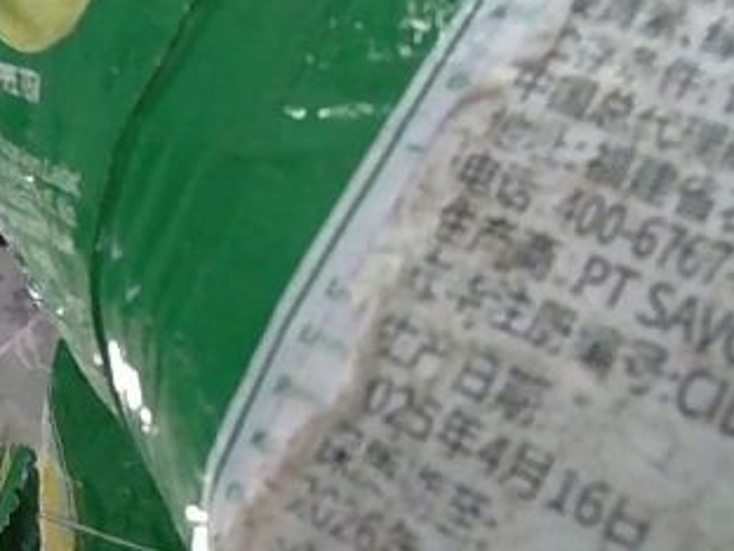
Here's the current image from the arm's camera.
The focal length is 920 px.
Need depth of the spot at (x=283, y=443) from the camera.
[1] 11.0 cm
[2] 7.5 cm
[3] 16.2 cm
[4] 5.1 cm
4
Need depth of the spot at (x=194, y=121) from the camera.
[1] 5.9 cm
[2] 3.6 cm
1
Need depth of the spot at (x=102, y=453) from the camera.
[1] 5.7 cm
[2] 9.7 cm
2
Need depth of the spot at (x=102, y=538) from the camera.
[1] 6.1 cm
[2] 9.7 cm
2
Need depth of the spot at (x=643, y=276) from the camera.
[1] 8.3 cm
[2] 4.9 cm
2
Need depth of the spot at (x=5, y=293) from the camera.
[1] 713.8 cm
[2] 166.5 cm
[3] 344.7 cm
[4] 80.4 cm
4
